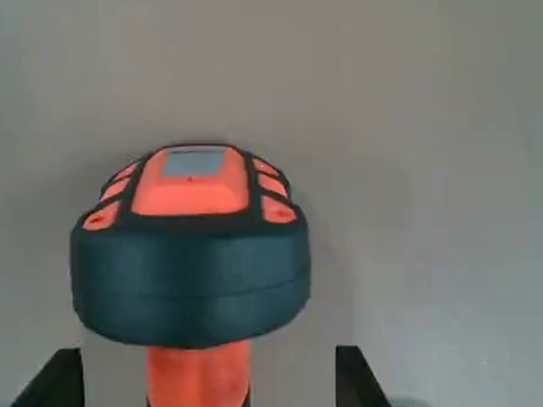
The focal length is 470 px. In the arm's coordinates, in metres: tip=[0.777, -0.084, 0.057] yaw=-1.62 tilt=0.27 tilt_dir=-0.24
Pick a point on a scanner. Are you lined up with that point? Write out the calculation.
Scanner: pixel (190, 250)
Where the gripper would land: (212, 355)
Gap right in the image ≈ -0.006 m
Gap up in the image ≈ 0.034 m
Image right, in the arm's axes = (cos(yaw), sin(yaw)) = (cos(-1.62), sin(-1.62)) = (-0.049, -0.999)
Image up, in the arm's axes = (-sin(yaw), cos(yaw)) = (0.999, -0.049)
Move = gap right · image right + gap up · image up = -0.006 · (-0.049, -0.999) + 0.034 · (0.999, -0.049) = (0.034, 0.004) m
New position = tip + move = (0.777, -0.084) + (0.034, 0.004) = (0.811, -0.080) m
Length of the move = √(0.034² + 0.004²) = 0.034 m
Lined up (within 0.02 m)? 0.034 ≥ 0.02, so no
